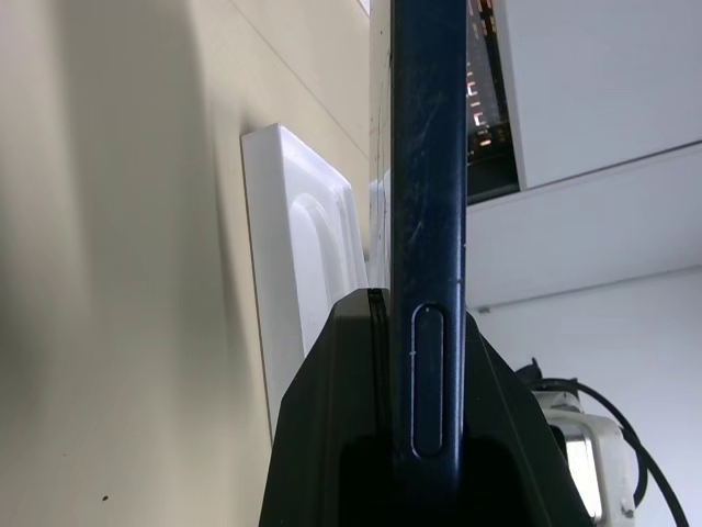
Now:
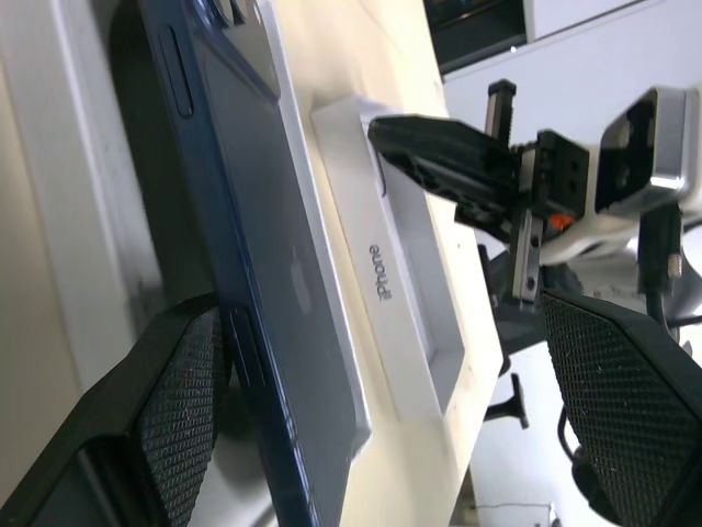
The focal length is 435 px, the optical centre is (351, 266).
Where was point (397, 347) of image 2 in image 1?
hidden
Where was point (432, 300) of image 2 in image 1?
hidden
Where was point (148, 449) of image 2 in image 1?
on the gripper
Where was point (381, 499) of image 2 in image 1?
out of view
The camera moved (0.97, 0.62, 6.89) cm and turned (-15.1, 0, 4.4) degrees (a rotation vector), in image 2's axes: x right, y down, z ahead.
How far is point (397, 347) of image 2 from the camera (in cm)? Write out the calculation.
Same point in image 1: hidden, so can't triangulate
Estimated depth ≈ 24.8 cm
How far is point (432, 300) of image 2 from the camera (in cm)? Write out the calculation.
Same point in image 1: hidden, so can't triangulate
Estimated depth ≈ 32.6 cm
